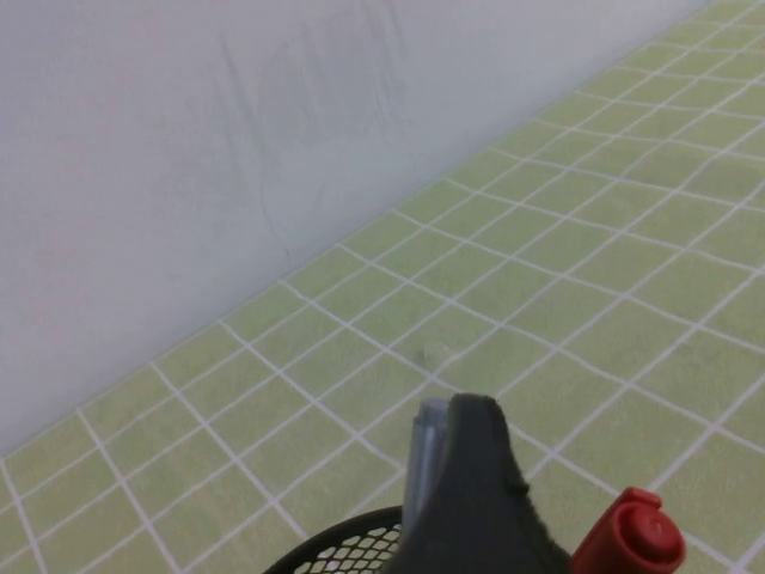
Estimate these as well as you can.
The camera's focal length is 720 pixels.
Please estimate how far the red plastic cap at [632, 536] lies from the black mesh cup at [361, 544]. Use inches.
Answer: The real-world distance between the red plastic cap at [632, 536] and the black mesh cup at [361, 544] is approximately 3.0 inches.
